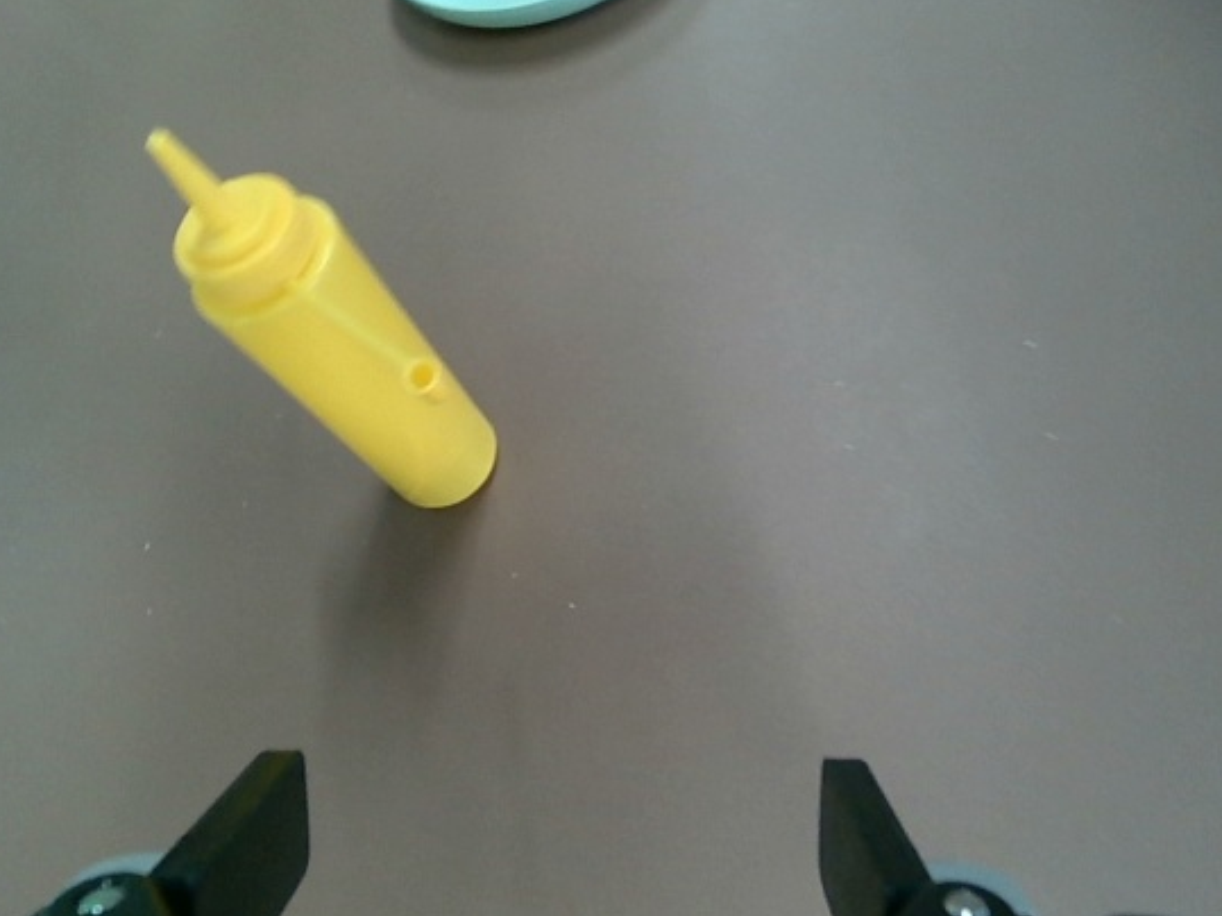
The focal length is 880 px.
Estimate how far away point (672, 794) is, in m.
0.290
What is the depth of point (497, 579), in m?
0.339
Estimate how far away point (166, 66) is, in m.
0.555
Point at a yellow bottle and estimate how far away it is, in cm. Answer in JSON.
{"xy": [268, 259], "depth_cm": 23.7}
